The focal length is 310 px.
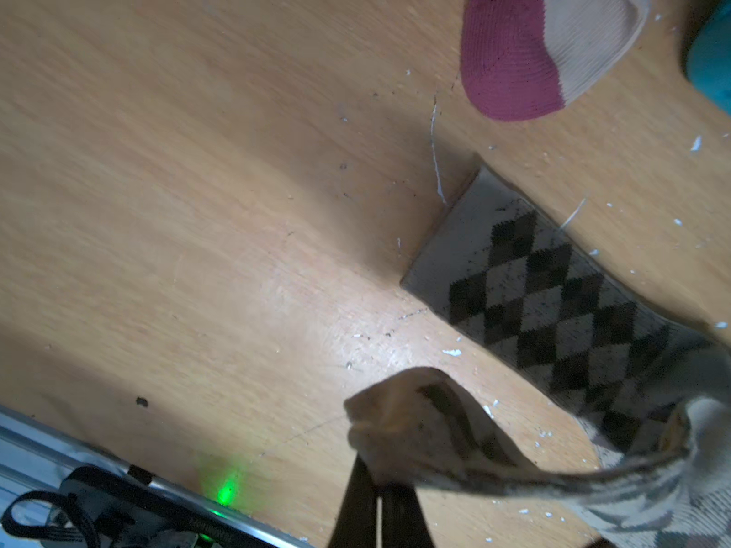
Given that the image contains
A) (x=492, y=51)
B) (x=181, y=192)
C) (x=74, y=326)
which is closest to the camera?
(x=492, y=51)

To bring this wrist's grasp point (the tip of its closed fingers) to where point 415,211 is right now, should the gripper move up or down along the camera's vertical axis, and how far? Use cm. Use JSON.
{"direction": "up", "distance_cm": 8.4}

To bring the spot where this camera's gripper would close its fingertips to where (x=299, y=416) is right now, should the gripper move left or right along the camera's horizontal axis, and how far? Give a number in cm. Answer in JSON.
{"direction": "left", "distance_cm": 4.6}

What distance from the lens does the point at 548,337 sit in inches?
7.60

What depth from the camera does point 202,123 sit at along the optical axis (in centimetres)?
16.1

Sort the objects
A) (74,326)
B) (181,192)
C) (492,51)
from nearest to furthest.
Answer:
1. (492,51)
2. (181,192)
3. (74,326)

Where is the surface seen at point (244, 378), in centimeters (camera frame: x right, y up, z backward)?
(-7.8, -6.4, -20.1)

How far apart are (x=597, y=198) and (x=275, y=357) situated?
8.28 inches

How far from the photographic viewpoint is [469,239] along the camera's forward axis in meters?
0.18

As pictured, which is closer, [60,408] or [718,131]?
[718,131]

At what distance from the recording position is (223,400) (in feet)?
0.67

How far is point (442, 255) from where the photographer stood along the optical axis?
17.9 centimetres

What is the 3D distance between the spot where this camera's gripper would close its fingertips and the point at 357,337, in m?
0.10

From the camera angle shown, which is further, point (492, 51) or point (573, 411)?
point (573, 411)

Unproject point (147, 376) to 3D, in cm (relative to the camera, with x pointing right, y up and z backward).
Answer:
(-14.1, -6.2, -20.0)

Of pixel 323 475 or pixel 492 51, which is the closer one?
pixel 492 51

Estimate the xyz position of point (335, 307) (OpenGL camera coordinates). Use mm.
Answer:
(-18, -19, -188)

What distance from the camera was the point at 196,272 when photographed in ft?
0.60

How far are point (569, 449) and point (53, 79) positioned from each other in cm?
37.2

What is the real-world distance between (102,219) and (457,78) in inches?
8.07

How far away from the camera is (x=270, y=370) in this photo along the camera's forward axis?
0.20m

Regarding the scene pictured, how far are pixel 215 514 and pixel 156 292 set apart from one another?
161 mm

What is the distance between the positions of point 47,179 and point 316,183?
14.5cm

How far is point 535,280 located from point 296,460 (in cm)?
19.7

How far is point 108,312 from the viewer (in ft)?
0.62

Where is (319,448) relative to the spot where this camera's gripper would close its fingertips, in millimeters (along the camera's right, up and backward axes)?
(-34, -64, -121)

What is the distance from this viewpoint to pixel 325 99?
0.517 feet
